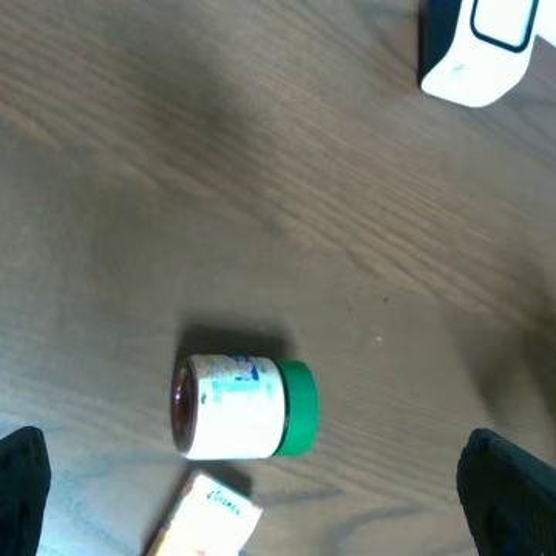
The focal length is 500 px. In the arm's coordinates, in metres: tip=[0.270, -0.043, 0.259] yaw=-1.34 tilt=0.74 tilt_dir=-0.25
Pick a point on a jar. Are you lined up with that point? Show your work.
Jar: pixel (244, 399)
Where the gripper would land if lowered straight down: (92, 392)
Error right in the picture ≈ 0.083 m
Error up in the picture ≈ -0.002 m
Picture right, in the arm's axes = (cos(yaw), sin(yaw)) = (cos(-1.34), sin(-1.34)) = (0.229, -0.973)
Picture up, in the arm's axes = (-sin(yaw), cos(yaw)) = (0.973, 0.229)
Move = error right × picture right + error up × picture up = 0.083 × (0.229, -0.973) + (-0.002) × (0.973, 0.229) = (0.017, -0.081) m
Target = tip + move = (0.270, -0.043) + (0.017, -0.081) = (0.287, -0.124) m
Distance to move = √(0.017² + (-0.081)²) = 0.083 m
Lined up (within 0.02 m)? 0.083 ≥ 0.02, so no
